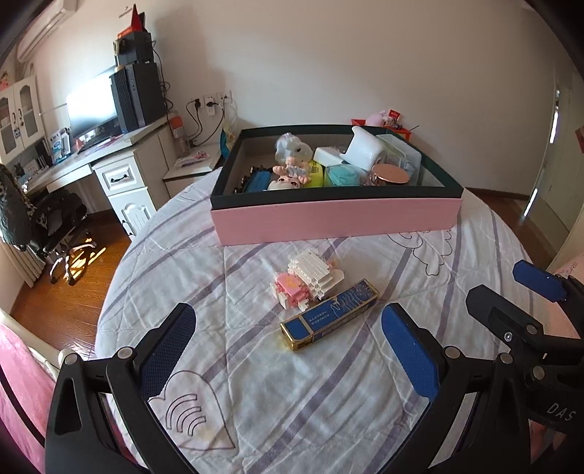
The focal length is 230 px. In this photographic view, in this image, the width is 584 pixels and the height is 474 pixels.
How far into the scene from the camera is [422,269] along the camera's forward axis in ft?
0.626

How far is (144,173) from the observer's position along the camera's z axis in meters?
0.879

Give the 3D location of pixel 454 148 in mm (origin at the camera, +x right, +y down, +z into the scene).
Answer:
(1368, -744, 1335)

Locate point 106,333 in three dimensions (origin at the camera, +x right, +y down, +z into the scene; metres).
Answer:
(-0.172, 0.089, 0.148)

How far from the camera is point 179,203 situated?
0.297 metres

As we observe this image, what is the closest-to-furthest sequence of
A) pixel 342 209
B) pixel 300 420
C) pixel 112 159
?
pixel 300 420 → pixel 342 209 → pixel 112 159

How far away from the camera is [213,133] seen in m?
1.244

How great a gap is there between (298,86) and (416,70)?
825mm

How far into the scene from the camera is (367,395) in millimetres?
116

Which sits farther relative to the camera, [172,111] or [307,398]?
[172,111]

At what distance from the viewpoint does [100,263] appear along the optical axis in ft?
3.950

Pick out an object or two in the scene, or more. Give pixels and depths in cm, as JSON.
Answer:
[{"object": "tabletop", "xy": [292, 394], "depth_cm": 12.2}]

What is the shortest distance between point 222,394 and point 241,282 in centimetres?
9.9

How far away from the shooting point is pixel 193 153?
47.46 inches

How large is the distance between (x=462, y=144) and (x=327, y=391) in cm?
204.5

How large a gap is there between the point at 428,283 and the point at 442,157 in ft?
5.900

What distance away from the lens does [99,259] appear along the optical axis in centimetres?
123.5
